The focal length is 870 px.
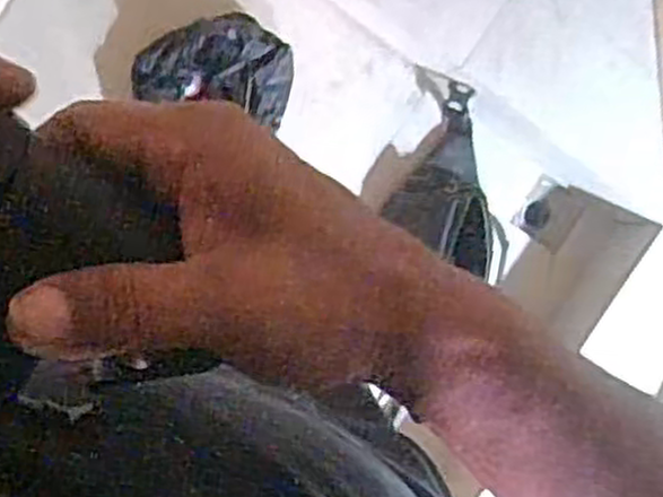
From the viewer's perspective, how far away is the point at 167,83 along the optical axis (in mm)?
1265

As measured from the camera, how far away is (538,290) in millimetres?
1531

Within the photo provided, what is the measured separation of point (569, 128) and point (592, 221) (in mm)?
164

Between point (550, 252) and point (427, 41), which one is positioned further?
point (550, 252)

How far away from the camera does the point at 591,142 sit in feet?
4.762

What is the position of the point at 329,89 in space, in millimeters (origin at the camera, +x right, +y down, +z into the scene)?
(-7, -249, 1396)

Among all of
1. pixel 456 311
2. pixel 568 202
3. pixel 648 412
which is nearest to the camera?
pixel 456 311

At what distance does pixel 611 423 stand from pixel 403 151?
1139 mm

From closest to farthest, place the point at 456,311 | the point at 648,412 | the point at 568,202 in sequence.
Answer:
the point at 456,311
the point at 648,412
the point at 568,202

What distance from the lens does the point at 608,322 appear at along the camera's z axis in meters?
2.205

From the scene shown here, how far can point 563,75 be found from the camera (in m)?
1.412

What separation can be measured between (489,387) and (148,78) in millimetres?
1083

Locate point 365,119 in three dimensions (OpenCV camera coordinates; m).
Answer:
(0.049, -0.202, 1.403)

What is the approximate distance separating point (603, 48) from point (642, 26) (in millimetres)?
59

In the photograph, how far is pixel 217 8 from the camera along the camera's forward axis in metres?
1.241

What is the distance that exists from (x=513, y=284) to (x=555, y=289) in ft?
0.240

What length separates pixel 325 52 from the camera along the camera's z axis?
1383 millimetres

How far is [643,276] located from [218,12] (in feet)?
4.469

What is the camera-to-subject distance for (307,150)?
1414 millimetres

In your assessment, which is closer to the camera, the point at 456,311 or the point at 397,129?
the point at 456,311

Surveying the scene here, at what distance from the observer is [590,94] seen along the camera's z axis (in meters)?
1.420

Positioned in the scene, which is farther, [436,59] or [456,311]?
[436,59]

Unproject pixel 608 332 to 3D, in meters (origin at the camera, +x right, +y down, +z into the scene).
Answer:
(0.661, 0.207, 2.227)
